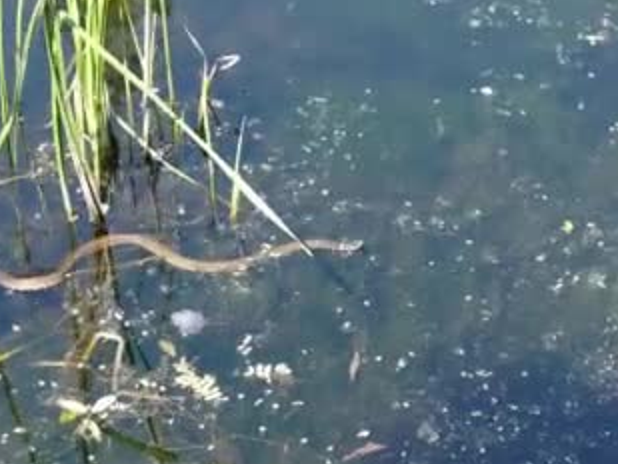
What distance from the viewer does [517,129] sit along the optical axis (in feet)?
10.7

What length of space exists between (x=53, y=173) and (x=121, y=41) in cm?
51

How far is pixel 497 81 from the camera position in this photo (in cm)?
342

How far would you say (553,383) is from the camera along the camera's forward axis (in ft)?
8.83

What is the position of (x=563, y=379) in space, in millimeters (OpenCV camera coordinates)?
(499, 288, 2699)

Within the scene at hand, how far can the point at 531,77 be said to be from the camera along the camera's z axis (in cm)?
343

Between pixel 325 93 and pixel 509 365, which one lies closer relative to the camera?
pixel 509 365

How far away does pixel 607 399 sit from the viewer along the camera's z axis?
8.71 feet

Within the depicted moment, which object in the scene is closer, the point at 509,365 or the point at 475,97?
the point at 509,365

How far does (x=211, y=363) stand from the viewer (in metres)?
2.75

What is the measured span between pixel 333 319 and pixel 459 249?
34 centimetres

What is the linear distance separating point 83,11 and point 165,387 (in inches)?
31.4

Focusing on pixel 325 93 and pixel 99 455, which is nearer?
pixel 99 455

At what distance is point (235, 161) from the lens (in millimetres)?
3184

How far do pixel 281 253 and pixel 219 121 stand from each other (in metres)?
0.49

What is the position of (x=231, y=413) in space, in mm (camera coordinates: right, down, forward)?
(-149, 347, 2649)

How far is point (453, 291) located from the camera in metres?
2.88

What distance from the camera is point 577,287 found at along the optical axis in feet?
9.46

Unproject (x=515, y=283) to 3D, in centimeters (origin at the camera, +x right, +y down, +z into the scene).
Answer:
(43, 11, 290)

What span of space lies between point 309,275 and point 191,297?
0.25 metres

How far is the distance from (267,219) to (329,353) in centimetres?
42
